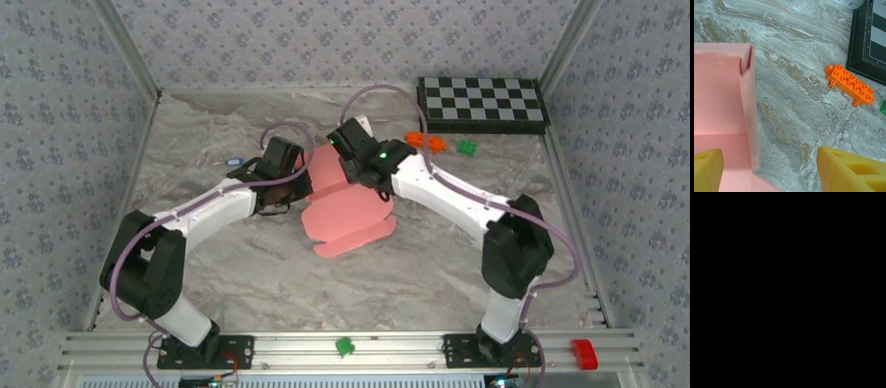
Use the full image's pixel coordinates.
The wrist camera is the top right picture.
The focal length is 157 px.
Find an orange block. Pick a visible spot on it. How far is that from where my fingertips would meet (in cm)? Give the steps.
Where the fingertips would meet: at (770, 155), depth ≈ 9.3 cm
Orange block: at (850, 85), depth ≈ 30.1 cm
Forward = object depth - fingertip depth = 30.1 - 9.3 = 20.8 cm
Right of the fingertips ≈ 15.7 cm
Down from the fingertips ≈ -5.7 cm
Total distance = √(forward² + right² + down²) = √(20.8² + 15.7² + (-5.7)²) = 26.7 cm
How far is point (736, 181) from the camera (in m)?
0.231
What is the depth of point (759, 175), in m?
0.242
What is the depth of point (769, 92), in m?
0.281
